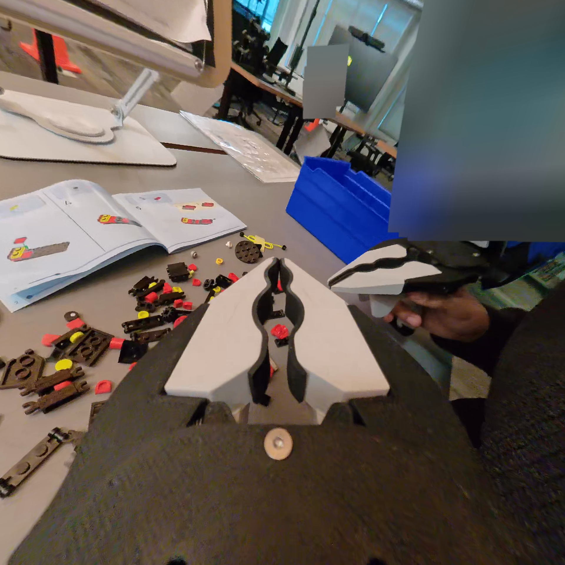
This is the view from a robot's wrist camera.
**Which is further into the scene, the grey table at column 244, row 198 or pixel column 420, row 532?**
grey table at column 244, row 198

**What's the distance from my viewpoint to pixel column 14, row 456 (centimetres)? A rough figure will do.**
12

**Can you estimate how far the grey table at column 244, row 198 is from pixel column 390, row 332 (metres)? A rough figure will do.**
0.32

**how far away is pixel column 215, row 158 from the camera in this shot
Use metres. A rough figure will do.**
0.48

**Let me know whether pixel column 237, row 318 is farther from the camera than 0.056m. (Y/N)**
Y

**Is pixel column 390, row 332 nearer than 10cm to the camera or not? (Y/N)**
N

